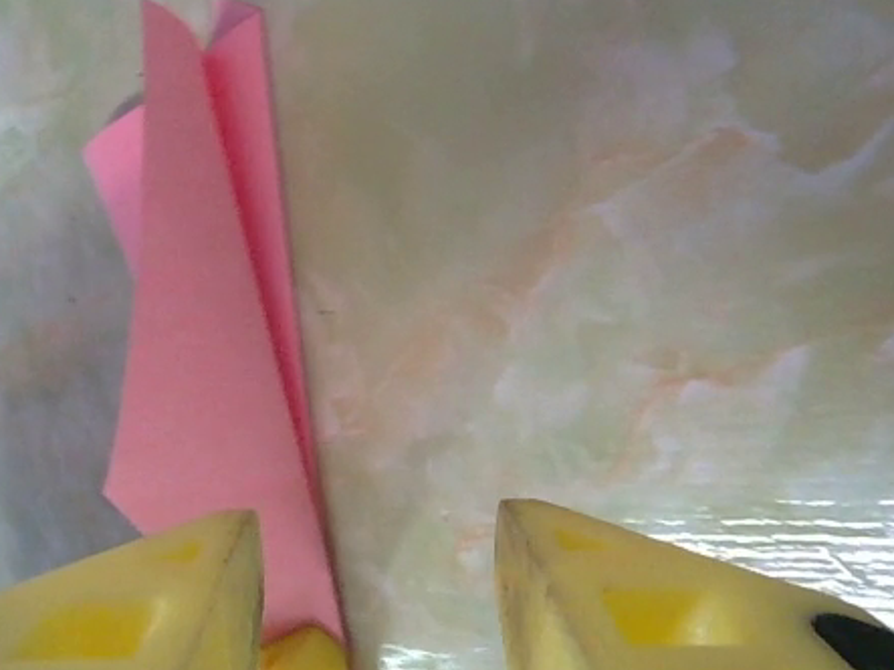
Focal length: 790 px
Is the paper at x=210, y=438 within a radius of 14 cm around the gripper fingertips? True or false? -> true
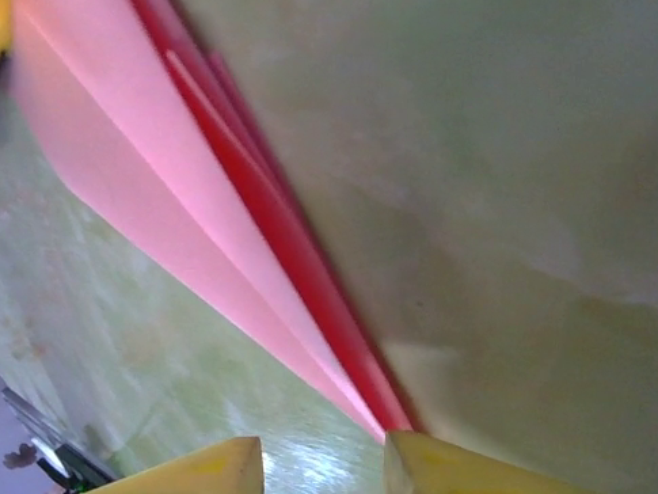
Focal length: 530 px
Is the pink paper at x=117, y=133 within a radius of 4.5 cm around the gripper fingertips? True or false? -> false
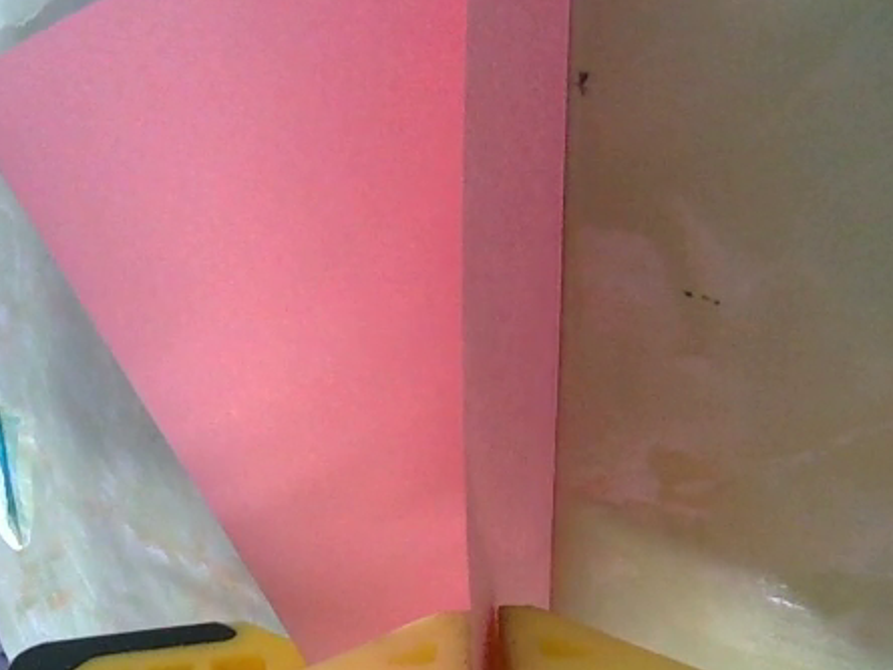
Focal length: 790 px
Is the paper at x=232, y=143 within a radius of 5 cm around the gripper fingertips? True or false? -> false
